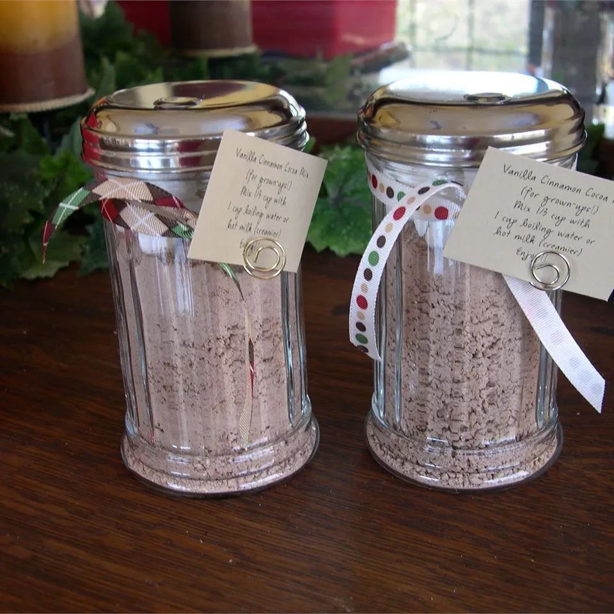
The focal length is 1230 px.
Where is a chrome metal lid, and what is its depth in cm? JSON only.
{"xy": [469, 118], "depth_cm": 37.1}
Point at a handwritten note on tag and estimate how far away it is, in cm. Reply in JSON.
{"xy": [257, 200], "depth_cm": 39.1}
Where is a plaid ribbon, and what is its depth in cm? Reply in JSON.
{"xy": [152, 221], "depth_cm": 38.5}
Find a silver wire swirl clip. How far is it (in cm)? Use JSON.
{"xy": [256, 252], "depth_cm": 39.5}
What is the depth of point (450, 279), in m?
0.394
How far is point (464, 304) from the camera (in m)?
0.396
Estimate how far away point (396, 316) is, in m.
0.411
